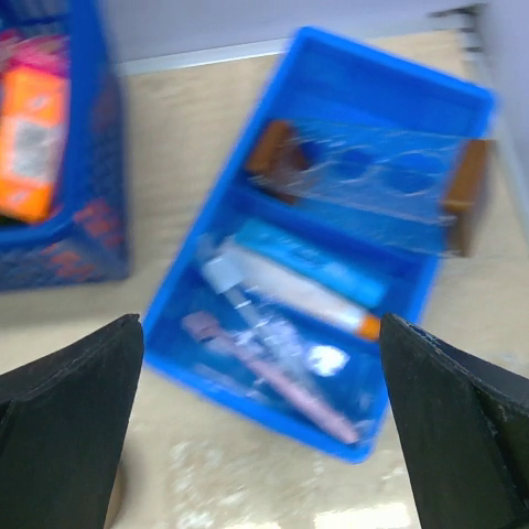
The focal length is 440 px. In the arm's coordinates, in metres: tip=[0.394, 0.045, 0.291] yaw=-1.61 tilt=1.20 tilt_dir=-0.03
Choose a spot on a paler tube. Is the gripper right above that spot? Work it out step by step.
Paler tube: pixel (278, 289)
Spot straight below the gripper: (274, 378)
Gap right in the image ≈ 0.004 m
Gap up in the image ≈ 0.079 m
Image right, in the arm's axes = (cos(yaw), sin(yaw)) = (cos(-1.61), sin(-1.61)) = (-0.039, -0.999)
Image up, in the arm's axes = (-sin(yaw), cos(yaw)) = (0.999, -0.039)
Move = gap right · image right + gap up · image up = 0.004 · (-0.039, -0.999) + 0.079 · (0.999, -0.039) = (0.079, -0.007) m
Target = tip + move = (0.394, 0.045) + (0.079, -0.007) = (0.473, 0.038) m
Distance to move = √(0.079² + (-0.007)²) = 0.079 m
Lined up (within 0.02 m)? 0.079 ≥ 0.02, so no
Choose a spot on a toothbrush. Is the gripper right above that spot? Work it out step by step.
Toothbrush: pixel (283, 380)
Spot straight below the gripper: (274, 378)
Gap right in the image ≈ 0.008 m
Gap up in the image ≈ -0.002 m
Image right, in the arm's axes = (cos(yaw), sin(yaw)) = (cos(-1.61), sin(-1.61)) = (-0.039, -0.999)
Image up, in the arm's axes = (-sin(yaw), cos(yaw)) = (0.999, -0.039)
Move = gap right · image right + gap up · image up = 0.008 · (-0.039, -0.999) + (-0.002) · (0.999, -0.039) = (-0.002, -0.008) m
Target = tip + move = (0.394, 0.045) + (-0.002, -0.008) = (0.392, 0.037) m
Distance to move = √((-0.002)² + (-0.008)²) = 0.008 m
Lined up (within 0.02 m)? 0.008 < 0.02, so yes
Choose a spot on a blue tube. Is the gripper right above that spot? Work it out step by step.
Blue tube: pixel (311, 265)
Spot straight below the gripper: (274, 378)
Gap right in the image ≈ 0.035 m
Gap up in the image ≈ 0.105 m
Image right, in the arm's axes = (cos(yaw), sin(yaw)) = (cos(-1.61), sin(-1.61)) = (-0.039, -0.999)
Image up, in the arm's axes = (-sin(yaw), cos(yaw)) = (0.999, -0.039)
Move = gap right · image right + gap up · image up = 0.035 · (-0.039, -0.999) + 0.105 · (0.999, -0.039) = (0.104, -0.039) m
Target = tip + move = (0.394, 0.045) + (0.104, -0.039) = (0.498, 0.006) m
Distance to move = √(0.104² + (-0.039)²) = 0.111 m
Lined up (within 0.02 m)? 0.111 ≥ 0.02, so no
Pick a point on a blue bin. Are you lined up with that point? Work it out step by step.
Blue bin: pixel (388, 94)
Spot straight below the gripper: (274, 378)
Gap right in the image ≈ 0.119 m
Gap up in the image ≈ 0.280 m
Image right, in the arm's axes = (cos(yaw), sin(yaw)) = (cos(-1.61), sin(-1.61)) = (-0.039, -0.999)
Image up, in the arm's axes = (-sin(yaw), cos(yaw)) = (0.999, -0.039)
Move = gap right · image right + gap up · image up = 0.119 · (-0.039, -0.999) + 0.280 · (0.999, -0.039) = (0.275, -0.130) m
Target = tip + move = (0.394, 0.045) + (0.275, -0.130) = (0.669, -0.085) m
Distance to move = √(0.275² + (-0.130)²) = 0.304 m
Lined up (within 0.02 m)? 0.304 ≥ 0.02, so no
